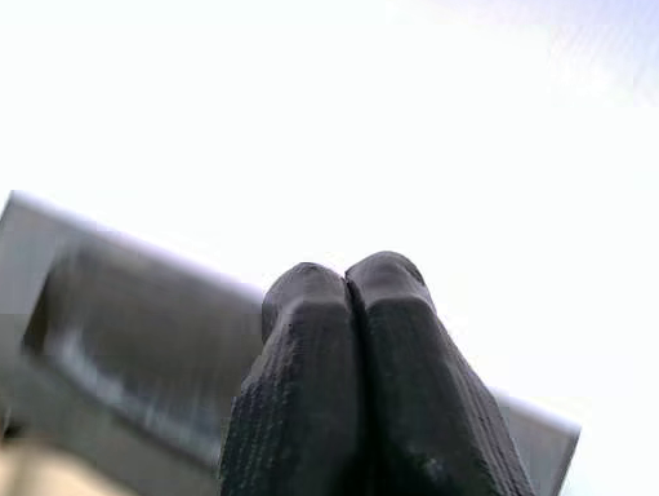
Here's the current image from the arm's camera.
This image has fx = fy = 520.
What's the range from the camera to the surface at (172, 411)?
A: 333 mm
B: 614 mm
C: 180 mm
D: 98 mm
A
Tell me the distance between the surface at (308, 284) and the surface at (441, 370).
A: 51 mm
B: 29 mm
B
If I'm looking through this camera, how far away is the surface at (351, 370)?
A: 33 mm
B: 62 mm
B
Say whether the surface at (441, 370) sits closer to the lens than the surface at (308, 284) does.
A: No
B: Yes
B
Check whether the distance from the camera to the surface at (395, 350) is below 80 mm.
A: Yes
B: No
A
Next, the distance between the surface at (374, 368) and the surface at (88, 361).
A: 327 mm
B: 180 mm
A
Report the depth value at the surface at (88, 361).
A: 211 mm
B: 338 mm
B
